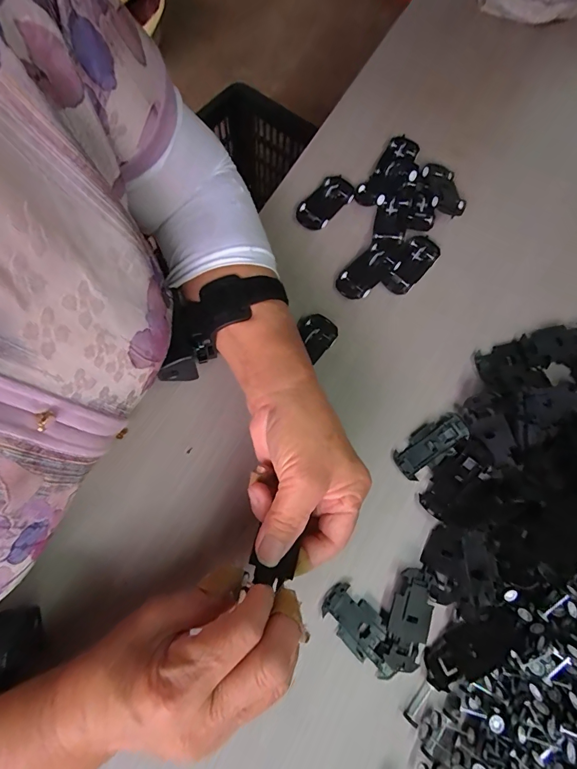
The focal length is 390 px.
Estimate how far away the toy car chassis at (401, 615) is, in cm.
27.5
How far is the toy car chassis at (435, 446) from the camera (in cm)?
31.2
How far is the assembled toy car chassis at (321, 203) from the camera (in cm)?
36.6
